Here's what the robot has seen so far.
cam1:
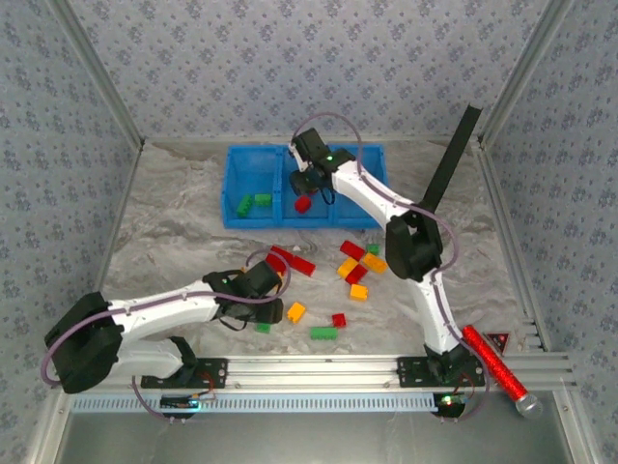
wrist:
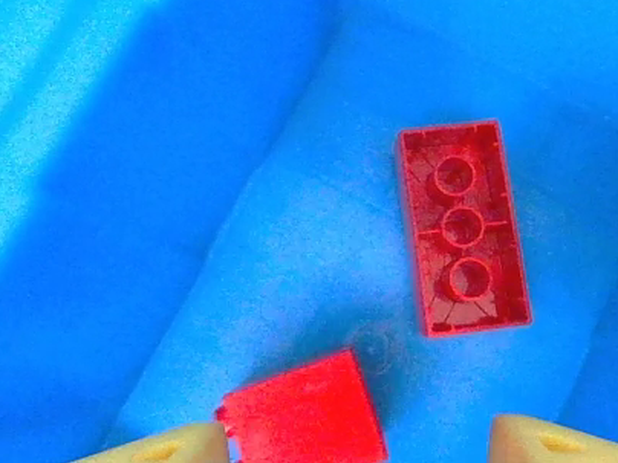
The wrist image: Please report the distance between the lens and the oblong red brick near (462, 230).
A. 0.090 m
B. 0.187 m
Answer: B
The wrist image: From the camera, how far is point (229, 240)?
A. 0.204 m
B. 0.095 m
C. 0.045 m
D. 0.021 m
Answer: A
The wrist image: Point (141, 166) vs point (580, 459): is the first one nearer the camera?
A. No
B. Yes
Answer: A
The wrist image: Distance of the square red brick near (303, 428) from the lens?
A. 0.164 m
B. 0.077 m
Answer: A
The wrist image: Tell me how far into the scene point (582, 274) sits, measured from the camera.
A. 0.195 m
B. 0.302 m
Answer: A
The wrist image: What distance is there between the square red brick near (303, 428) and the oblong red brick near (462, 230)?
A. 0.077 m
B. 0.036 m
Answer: A
